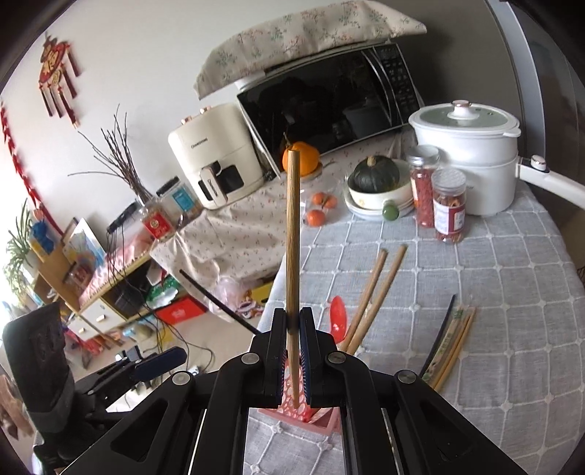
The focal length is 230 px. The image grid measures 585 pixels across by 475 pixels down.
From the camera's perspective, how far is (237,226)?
0.668m

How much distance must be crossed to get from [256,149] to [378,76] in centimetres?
40.5

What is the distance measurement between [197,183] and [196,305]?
1.921 ft

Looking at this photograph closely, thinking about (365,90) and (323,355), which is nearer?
(323,355)

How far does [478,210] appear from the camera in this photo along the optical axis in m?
0.303

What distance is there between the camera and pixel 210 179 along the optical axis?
1.748ft

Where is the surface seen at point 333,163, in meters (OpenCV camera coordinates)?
(0.098, -0.234, 0.522)

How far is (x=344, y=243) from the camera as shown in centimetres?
43.9

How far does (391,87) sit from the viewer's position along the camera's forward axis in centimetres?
40.9

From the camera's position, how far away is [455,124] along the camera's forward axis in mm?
254

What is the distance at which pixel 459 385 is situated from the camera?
177 mm

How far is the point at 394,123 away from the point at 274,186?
0.382 metres

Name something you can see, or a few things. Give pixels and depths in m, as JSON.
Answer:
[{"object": "chopstick", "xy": [292, 234], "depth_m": 0.116}]

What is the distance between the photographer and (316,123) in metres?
0.481

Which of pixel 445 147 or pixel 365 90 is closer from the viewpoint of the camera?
pixel 445 147

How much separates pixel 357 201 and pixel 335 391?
16.44 inches

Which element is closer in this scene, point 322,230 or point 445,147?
point 445,147

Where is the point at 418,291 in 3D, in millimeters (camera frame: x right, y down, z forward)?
(184, 50, 296)
